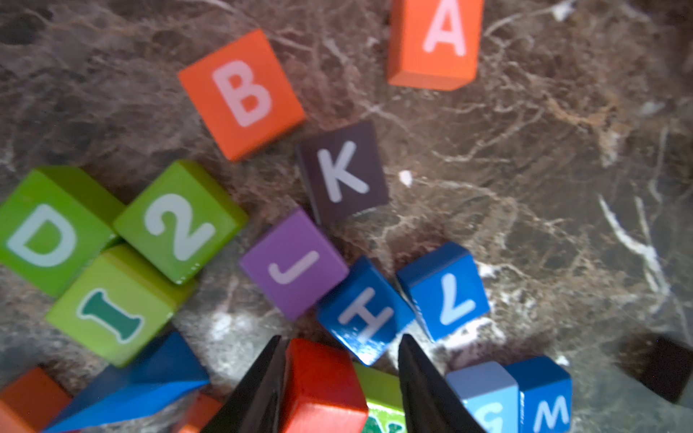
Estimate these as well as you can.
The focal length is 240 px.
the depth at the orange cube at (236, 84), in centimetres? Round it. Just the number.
8
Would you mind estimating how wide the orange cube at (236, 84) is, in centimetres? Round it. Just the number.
3
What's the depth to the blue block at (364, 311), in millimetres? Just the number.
96
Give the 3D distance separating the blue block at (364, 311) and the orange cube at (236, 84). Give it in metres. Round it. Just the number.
0.09
